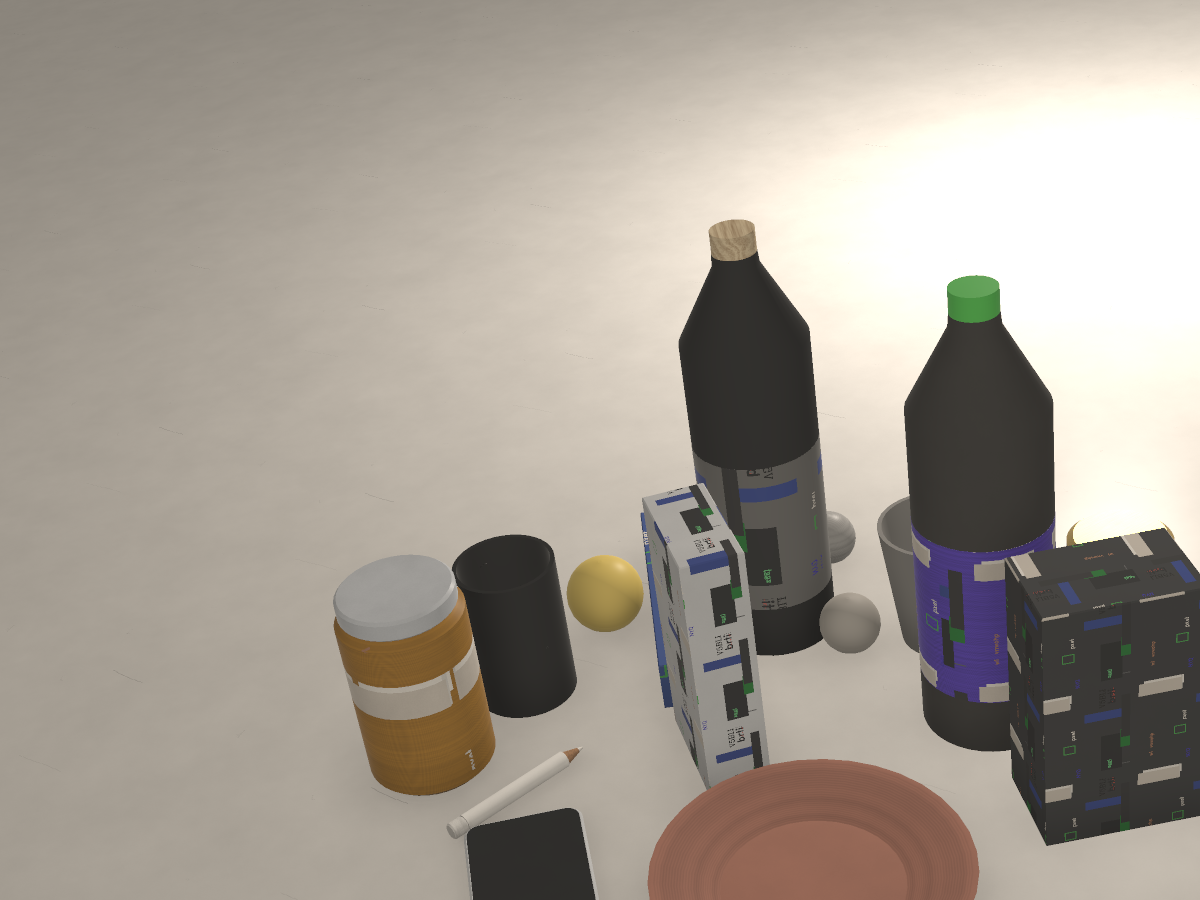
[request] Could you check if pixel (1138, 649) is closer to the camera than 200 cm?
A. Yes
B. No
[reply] A.
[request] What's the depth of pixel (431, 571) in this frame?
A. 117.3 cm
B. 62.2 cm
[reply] A.
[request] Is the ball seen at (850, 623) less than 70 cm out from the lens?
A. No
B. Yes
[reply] A.
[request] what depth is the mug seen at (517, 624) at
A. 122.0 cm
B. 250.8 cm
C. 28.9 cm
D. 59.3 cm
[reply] A.
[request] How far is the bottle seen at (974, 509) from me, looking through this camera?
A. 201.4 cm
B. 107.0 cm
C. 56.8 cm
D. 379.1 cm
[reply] B.
